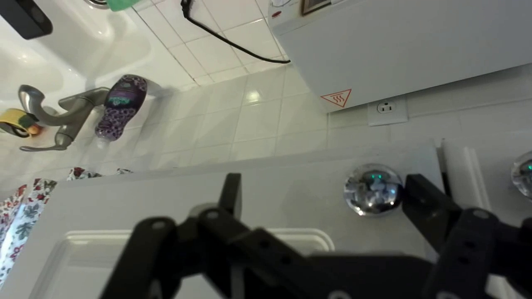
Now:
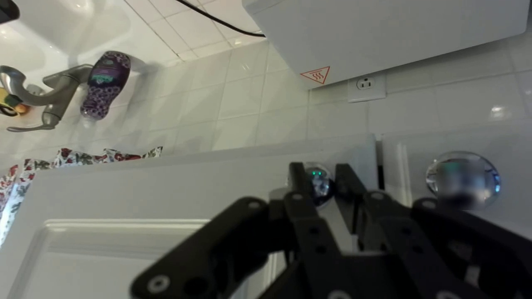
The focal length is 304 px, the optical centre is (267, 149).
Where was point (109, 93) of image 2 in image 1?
[124, 114]
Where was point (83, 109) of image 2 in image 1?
[98, 130]
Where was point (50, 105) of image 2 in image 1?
[64, 126]
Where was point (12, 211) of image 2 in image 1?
[17, 232]
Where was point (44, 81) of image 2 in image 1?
[59, 103]
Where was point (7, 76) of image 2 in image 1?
[27, 95]
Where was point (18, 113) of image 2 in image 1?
[30, 134]
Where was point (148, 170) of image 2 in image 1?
[183, 178]
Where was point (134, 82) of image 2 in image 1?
[148, 105]
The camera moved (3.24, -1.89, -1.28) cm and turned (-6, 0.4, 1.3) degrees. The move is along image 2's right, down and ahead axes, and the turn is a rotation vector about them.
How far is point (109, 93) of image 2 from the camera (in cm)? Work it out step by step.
Same point in image 1: (124, 114)
Lens distortion: small
Corrected for the turn = (124, 114) rotated by (6, -0.4, -1.3) degrees = (118, 84)
Shift in x = 118 - 109 = 9 px, too small to triangulate
Estimated depth ≈ 84.3 cm
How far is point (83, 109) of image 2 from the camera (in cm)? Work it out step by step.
Same point in image 1: (98, 130)
Lens distortion: small
Corrected for the turn = (98, 130) rotated by (6, -0.4, -1.3) degrees = (92, 102)
Shift in x = 92 - 83 = 9 px, too small to triangulate
Estimated depth ≈ 80.4 cm
